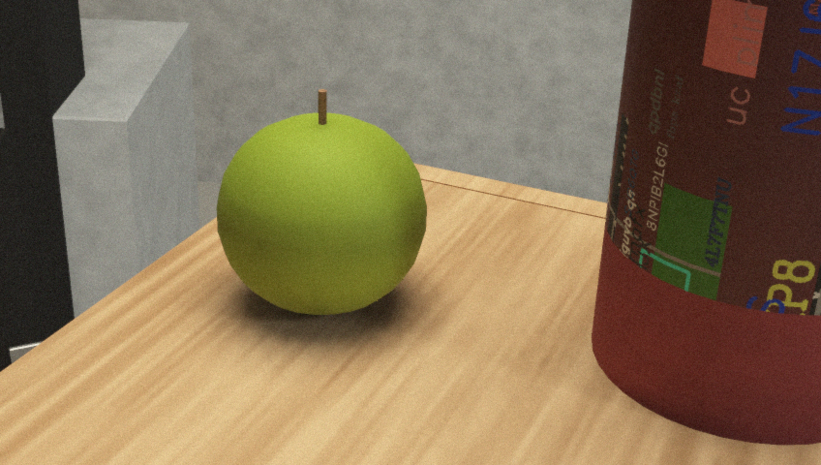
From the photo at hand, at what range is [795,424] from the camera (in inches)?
12.08

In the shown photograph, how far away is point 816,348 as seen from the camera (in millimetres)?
296

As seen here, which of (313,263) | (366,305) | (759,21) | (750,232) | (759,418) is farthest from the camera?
(366,305)

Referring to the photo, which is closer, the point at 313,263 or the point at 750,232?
the point at 750,232

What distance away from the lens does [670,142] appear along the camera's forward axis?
291 mm

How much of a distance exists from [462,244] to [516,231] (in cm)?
2.3

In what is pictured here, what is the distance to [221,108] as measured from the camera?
130.19 inches

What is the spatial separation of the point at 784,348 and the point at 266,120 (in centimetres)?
307.5

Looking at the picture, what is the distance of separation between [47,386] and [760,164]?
0.648ft

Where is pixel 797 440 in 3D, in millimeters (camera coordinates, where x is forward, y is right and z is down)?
(309, 103, 55)

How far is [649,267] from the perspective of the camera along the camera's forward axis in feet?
1.010

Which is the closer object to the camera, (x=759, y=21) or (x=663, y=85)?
(x=759, y=21)

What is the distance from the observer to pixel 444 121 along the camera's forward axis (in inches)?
128.19

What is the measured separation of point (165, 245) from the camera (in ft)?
7.115

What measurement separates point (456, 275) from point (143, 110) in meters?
1.651

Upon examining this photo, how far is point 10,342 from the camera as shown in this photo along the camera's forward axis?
3.199 ft

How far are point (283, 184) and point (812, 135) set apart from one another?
0.465ft

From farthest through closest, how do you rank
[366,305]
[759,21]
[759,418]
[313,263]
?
[366,305]
[313,263]
[759,418]
[759,21]

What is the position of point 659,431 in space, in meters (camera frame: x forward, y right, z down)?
(0.313, 0.067, 0.053)

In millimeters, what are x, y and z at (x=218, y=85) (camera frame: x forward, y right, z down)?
(3277, -540, -412)

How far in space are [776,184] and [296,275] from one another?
13.4cm

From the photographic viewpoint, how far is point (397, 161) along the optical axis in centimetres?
34.3

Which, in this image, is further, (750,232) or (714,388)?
(714,388)
